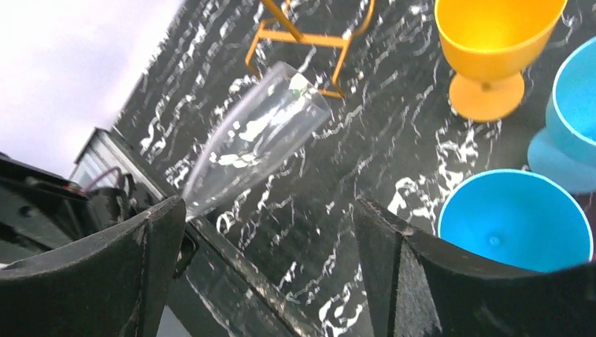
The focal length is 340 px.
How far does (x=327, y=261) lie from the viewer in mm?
436

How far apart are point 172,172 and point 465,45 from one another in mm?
483

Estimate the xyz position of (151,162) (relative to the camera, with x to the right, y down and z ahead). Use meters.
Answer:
(-0.273, -0.011, 0.625)

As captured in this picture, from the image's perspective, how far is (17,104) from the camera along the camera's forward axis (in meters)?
0.59

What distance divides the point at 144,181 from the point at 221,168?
1.492ft

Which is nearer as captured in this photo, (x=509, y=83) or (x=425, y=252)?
(x=425, y=252)

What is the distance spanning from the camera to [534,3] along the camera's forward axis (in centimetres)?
27.4

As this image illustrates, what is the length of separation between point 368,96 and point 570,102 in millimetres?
226

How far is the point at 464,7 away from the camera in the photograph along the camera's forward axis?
0.29 metres

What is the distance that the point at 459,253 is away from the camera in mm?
87

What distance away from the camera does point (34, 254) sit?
0.23 meters

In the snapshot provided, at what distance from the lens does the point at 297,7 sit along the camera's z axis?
545mm

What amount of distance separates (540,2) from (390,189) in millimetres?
230

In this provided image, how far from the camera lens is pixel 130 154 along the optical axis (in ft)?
2.16

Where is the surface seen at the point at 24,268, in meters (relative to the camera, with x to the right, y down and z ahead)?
(-0.057, 0.021, 0.069)

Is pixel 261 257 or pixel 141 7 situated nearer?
pixel 261 257

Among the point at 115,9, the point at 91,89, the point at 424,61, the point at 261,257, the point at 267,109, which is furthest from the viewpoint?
the point at 91,89

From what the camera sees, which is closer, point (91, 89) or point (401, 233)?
point (401, 233)

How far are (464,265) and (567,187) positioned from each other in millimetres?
350

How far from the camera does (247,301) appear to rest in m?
0.48

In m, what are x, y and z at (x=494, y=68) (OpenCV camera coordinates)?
(0.152, -0.078, 0.267)

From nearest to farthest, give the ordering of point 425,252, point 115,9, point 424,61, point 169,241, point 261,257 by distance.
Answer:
point 425,252, point 169,241, point 424,61, point 261,257, point 115,9

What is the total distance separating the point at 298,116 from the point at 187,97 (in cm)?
44.8
